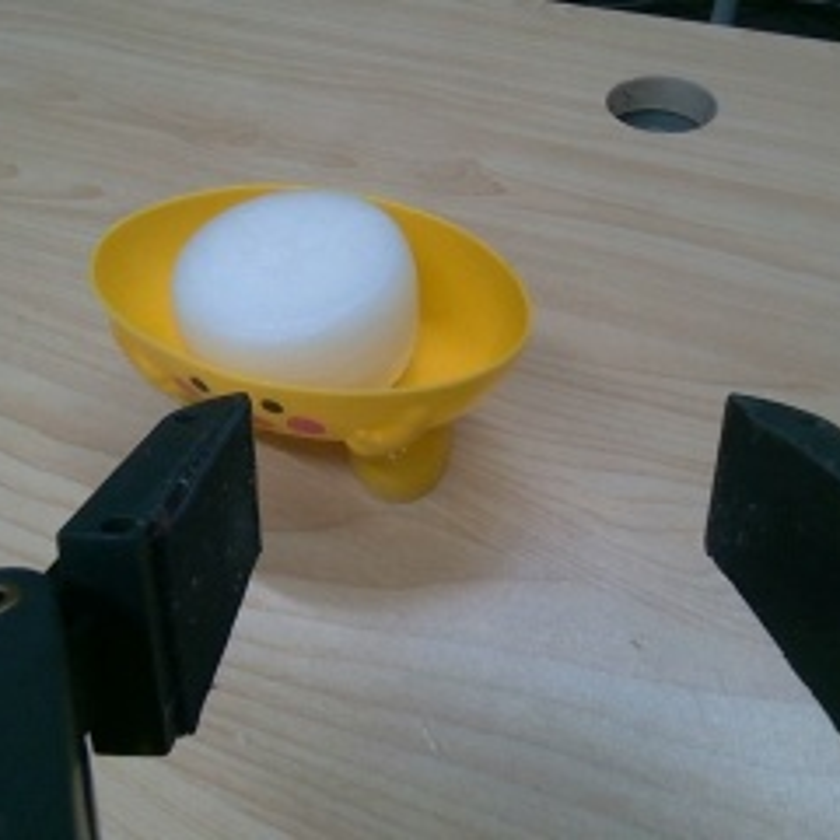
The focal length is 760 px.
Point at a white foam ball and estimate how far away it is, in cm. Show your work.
Position in the image: (295, 292)
Edges: (173, 288), (414, 288)
Apparent size = 414 - 173 = 241 px
Real size ~ 6.2 cm
Distance = focal length * real size / apparent size = 760 * 6.2 / 241 = 19.6 cm
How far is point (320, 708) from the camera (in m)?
0.188
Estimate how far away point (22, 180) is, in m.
0.343
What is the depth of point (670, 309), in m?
0.268
